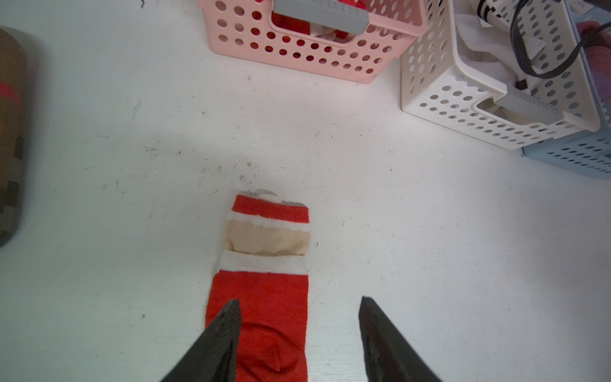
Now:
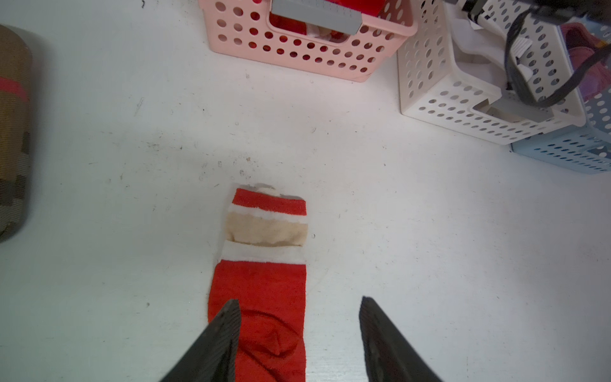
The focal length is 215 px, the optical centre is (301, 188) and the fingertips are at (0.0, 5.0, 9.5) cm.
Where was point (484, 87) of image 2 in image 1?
[488, 82]
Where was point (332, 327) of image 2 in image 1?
[335, 341]
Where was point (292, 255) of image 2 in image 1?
[294, 265]
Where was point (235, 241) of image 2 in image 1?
[235, 250]
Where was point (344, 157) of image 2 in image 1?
[348, 161]
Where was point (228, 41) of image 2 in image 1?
[229, 42]
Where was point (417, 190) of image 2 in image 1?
[424, 196]
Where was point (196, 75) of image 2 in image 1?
[196, 77]
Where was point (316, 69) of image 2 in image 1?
[320, 70]
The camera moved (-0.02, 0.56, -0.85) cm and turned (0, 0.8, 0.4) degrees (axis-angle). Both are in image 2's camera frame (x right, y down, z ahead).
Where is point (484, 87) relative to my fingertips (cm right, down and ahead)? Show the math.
Match in image 1: (488, 82)
Lens distortion: small
Corrected for the turn = (488, 82) rotated by (0, -0.8, -0.4) degrees = (482, 82)
Shift in y = 82 - 87 = -5 px, too small to triangulate
Estimated depth: about 21.8 cm
Right of the camera: about 18.6 cm
Down from the camera: about -9.6 cm
From the fingertips = (right, down, depth) - fingertips = (18.6, -9.6, 21.8) - (0.0, 5.0, 9.5) = (18.6, -14.6, 12.3) cm
Between the fingers? no
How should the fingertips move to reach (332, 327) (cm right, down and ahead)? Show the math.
Match in image 1: (335, 341)
Lens distortion: small
Corrected for the turn = (335, 341) rotated by (0, -0.8, -0.4) degrees = (333, 340)
Shift in y = 340 - 327 = 13 px
Pixels from centre = 340 - 188 = 152 px
Depth = (focal length * move down - pixels from centre * move ahead) / shift = (215 * 0.56 - 152 * (-0.85)) / 13 = (120.4 - (-129.2)) / 13 = 249.6 / 13 = 19.2 cm
Right of the camera: about 2.8 cm
Down from the camera: about 11.7 cm
From the fingertips = (right, down, depth) - fingertips = (2.8, 11.7, 19.2) - (0.0, 5.0, 9.5) = (2.8, 6.7, 9.7) cm
Between the fingers? no
